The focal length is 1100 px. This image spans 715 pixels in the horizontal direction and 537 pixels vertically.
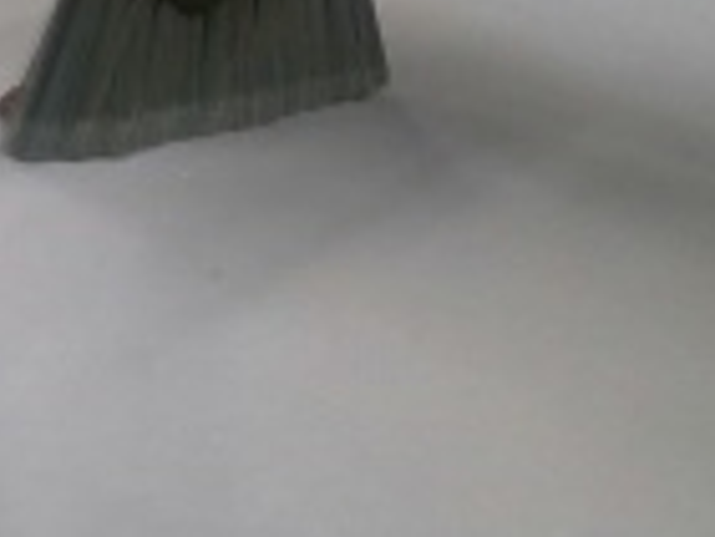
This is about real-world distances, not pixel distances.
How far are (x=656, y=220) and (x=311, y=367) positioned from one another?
0.154 m

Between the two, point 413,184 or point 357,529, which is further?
point 413,184

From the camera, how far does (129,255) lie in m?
0.289

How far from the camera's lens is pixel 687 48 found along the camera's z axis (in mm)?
507

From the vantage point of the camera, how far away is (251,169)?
13.32 inches

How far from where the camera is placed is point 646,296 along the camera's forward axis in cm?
34.3

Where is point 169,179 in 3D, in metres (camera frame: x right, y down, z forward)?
(-0.056, -0.026, 0.322)

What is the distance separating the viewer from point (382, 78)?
1.304ft

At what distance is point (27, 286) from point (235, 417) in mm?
63

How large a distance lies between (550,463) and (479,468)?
0.019 metres

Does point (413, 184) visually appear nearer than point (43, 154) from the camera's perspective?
No

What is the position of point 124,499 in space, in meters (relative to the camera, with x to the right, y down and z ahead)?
(-0.049, 0.048, 0.226)

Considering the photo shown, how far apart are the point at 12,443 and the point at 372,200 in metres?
0.151

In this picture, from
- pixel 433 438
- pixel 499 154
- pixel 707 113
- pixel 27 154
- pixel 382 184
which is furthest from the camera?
pixel 707 113

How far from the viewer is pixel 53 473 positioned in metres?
0.224

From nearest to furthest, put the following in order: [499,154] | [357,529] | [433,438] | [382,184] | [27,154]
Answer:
[357,529] → [433,438] → [27,154] → [382,184] → [499,154]

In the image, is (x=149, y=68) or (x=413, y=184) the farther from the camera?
(x=413, y=184)

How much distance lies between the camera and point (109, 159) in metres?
0.321

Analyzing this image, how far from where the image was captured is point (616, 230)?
368 millimetres

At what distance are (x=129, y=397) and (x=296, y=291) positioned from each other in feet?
0.210

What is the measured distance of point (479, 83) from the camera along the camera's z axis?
16.83 inches

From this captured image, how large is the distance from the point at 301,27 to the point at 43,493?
7.54 inches

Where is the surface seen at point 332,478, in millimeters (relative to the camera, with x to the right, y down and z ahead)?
(-6, 47, 248)
